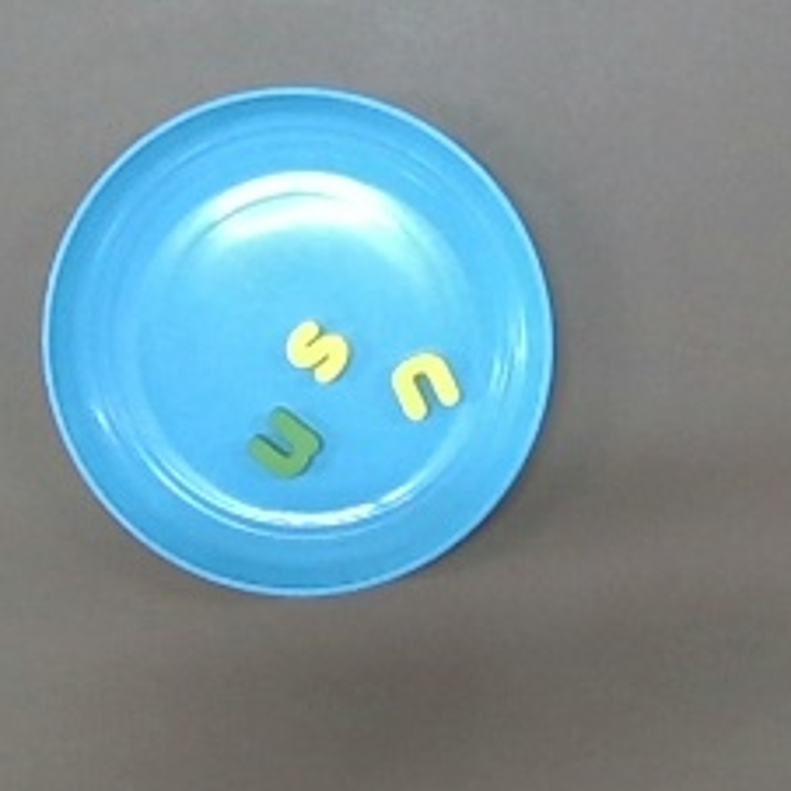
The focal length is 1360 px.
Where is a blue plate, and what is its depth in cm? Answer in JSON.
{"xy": [299, 316], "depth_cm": 54.3}
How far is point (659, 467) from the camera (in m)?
0.549
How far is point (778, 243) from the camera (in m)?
0.539
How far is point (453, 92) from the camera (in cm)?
53.8
